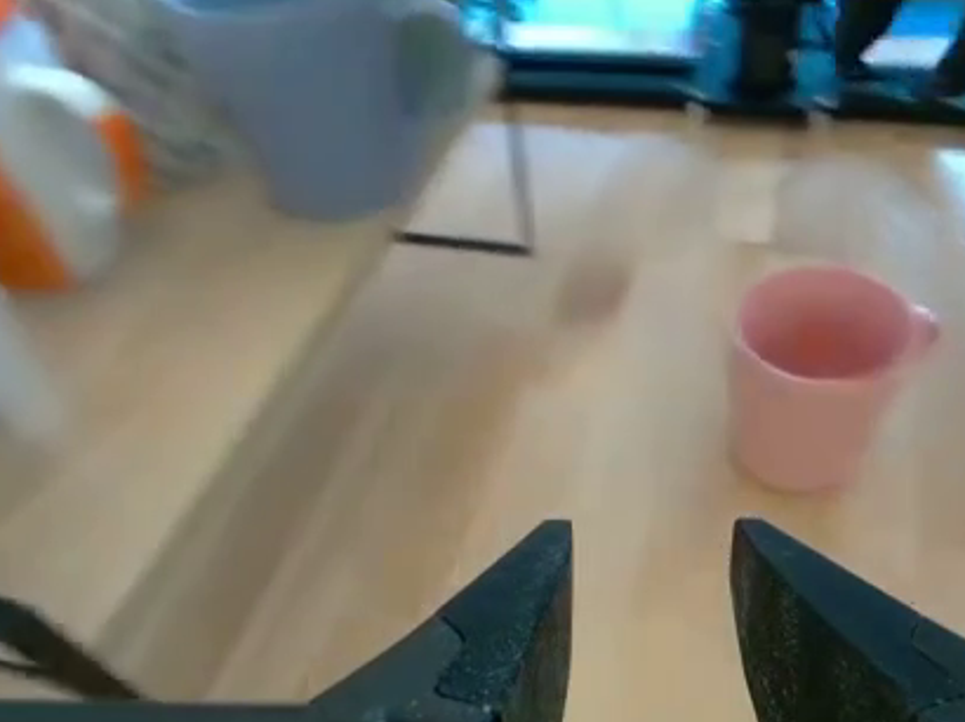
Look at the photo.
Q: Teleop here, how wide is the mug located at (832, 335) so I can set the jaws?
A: The breadth of the mug located at (832, 335) is about 8.3 cm.
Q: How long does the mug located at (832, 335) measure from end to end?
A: End to end, the mug located at (832, 335) spans about 11.8 cm.
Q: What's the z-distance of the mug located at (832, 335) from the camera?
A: The mug located at (832, 335) sits 40.2 cm from the camera.
